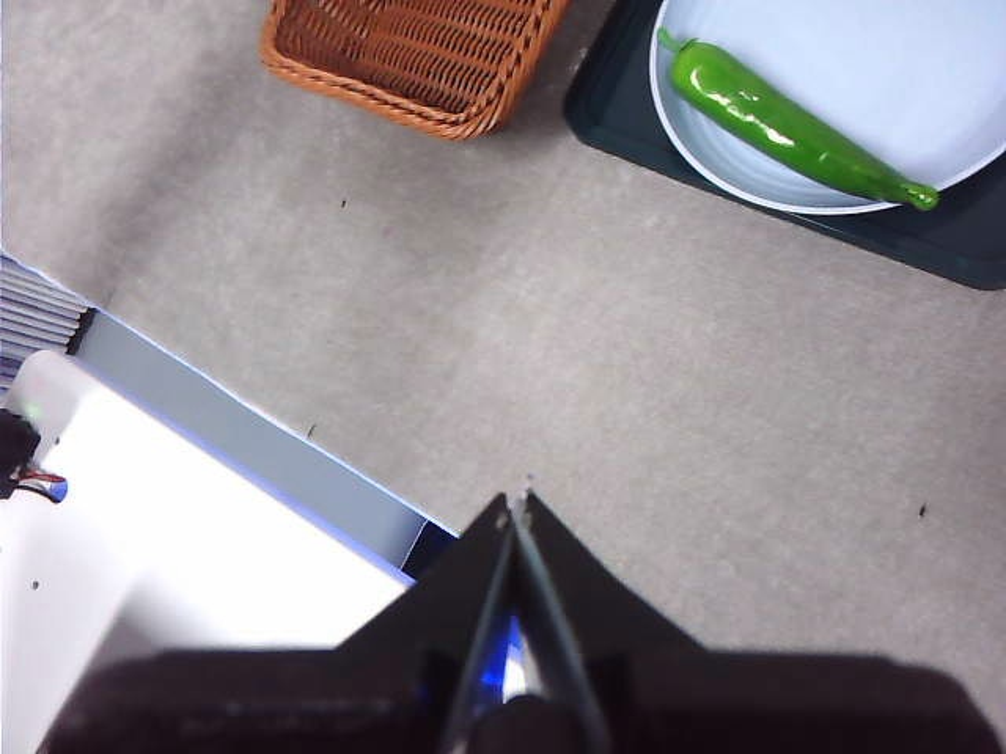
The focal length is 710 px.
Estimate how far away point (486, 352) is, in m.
0.43
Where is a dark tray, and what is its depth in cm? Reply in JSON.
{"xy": [954, 242], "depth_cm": 34.7}
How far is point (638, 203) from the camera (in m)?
0.41
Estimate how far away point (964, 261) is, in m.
0.34
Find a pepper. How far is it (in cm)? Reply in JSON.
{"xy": [714, 82], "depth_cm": 37.3}
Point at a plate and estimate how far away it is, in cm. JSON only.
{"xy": [906, 74], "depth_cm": 36.7}
